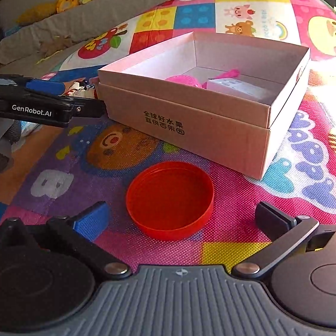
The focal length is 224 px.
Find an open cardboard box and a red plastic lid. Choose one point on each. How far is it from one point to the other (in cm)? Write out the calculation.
Open cardboard box: at (209, 123), depth ≈ 17.5 cm
Red plastic lid: at (169, 200), depth ≈ 16.4 cm
Offset in the image plane ≈ 6.6 cm
Depth offset = 17.5 − 16.4 = 1.1 cm
Distance = √(offset in the image plane² + depth offset²) = √(6.6² + 1.1²) = 6.7 cm
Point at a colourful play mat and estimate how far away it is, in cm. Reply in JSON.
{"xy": [239, 235], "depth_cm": 14.3}
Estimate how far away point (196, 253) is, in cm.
13.7
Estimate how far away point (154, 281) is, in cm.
5.2
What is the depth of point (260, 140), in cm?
15.3
